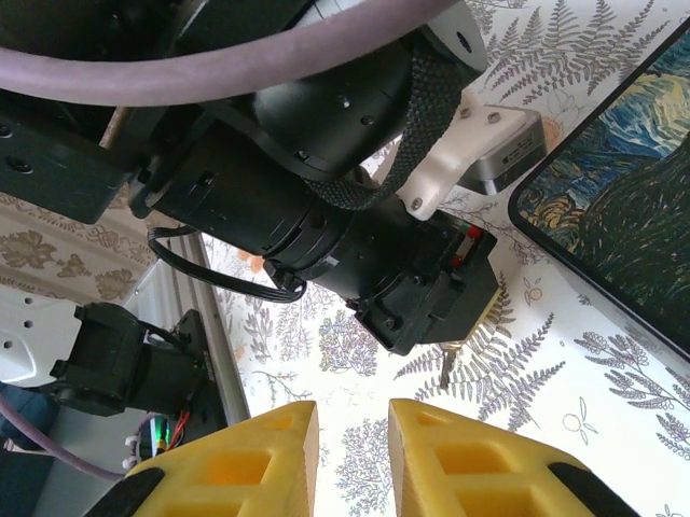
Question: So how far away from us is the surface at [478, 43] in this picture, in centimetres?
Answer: 12.0 centimetres

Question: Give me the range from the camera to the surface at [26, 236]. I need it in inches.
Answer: 23.5 inches

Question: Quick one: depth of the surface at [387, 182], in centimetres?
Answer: 13.6 centimetres

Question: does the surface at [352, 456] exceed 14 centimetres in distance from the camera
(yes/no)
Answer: yes

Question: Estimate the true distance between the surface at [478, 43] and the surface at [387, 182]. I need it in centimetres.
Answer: 4.8 centimetres

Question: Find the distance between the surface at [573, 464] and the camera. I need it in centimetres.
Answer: 6.2 centimetres

